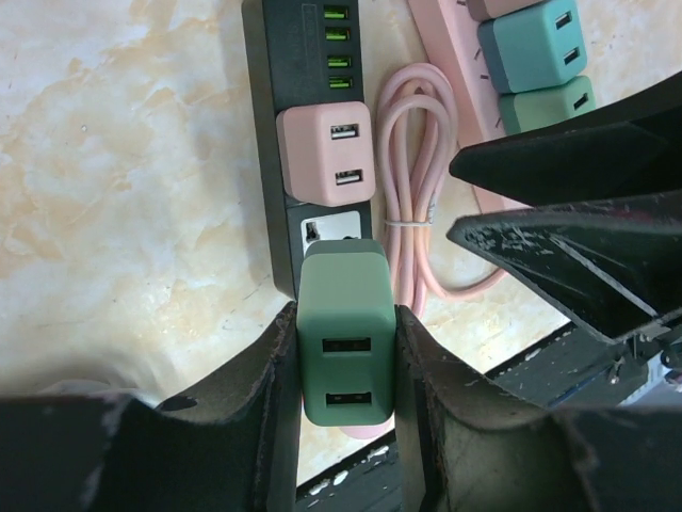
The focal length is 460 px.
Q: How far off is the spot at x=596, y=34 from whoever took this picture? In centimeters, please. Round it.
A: 34 cm
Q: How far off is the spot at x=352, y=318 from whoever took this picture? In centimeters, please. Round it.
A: 11 cm
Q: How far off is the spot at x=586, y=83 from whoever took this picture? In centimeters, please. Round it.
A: 24 cm
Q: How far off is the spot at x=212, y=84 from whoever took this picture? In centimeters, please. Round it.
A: 23 cm
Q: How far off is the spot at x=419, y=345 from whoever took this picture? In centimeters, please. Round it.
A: 11 cm
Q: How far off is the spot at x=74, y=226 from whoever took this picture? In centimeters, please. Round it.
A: 21 cm
